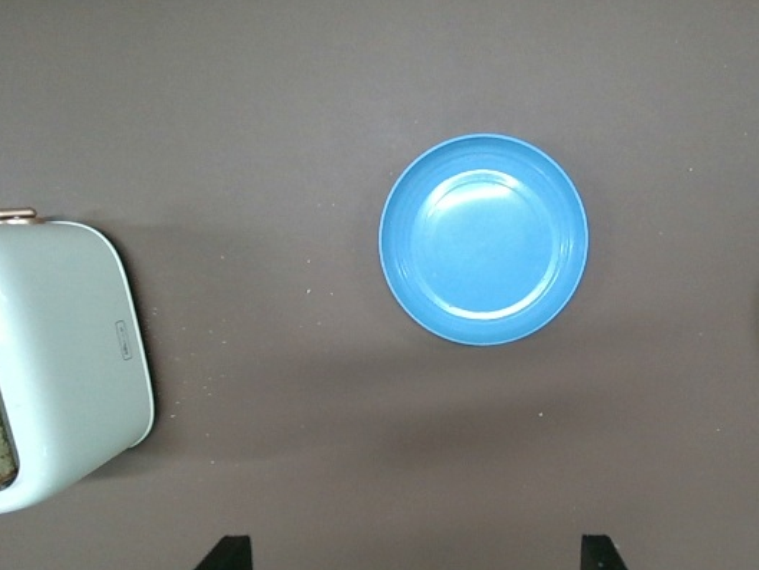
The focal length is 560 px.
(1) After the wrist spins the camera 360 degrees about its viewing axis, where does the white toaster located at [71, 408] appear, left or right?
Solution: left
(2) If this photo were flipped top-to-bottom, on which side would the white toaster located at [71, 408] appear, right or left?
Solution: left
